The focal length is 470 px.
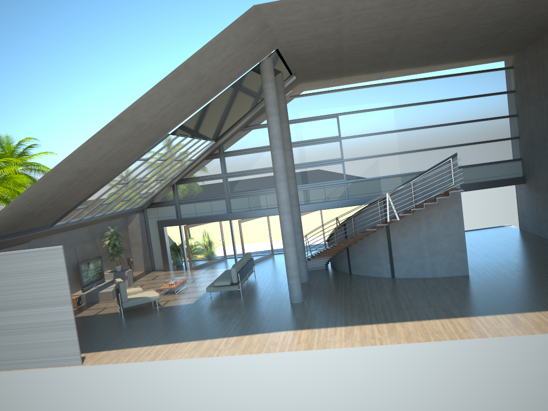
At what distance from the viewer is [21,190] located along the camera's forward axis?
23210 mm

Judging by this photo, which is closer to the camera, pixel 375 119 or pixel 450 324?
pixel 450 324

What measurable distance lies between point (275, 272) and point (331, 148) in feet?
18.2

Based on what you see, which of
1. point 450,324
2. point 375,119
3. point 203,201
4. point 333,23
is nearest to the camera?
point 450,324

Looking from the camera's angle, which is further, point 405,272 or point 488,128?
point 488,128

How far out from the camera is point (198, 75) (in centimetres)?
1096

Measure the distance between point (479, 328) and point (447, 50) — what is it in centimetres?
1027

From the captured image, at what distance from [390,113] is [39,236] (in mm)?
13502

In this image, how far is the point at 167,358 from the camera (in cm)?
1052

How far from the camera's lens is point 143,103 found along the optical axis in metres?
10.4

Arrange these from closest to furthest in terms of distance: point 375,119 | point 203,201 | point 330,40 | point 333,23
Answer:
1. point 333,23
2. point 330,40
3. point 375,119
4. point 203,201

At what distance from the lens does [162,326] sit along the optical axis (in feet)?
42.6

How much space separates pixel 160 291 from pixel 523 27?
47.4 feet

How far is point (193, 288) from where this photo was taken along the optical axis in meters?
17.0

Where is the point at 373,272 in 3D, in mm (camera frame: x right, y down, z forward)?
(3217, 2165, 15297)

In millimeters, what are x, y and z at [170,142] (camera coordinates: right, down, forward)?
(-3131, -1917, 14350)

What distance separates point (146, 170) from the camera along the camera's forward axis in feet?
51.6

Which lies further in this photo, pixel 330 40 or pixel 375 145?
pixel 375 145

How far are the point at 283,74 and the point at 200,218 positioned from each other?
7.50m

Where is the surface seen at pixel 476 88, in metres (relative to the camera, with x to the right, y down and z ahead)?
(8.16, -4.74, 19.16)

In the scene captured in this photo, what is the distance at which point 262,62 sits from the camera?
13045mm

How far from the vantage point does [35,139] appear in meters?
23.1

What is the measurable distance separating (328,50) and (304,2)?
4.46 metres
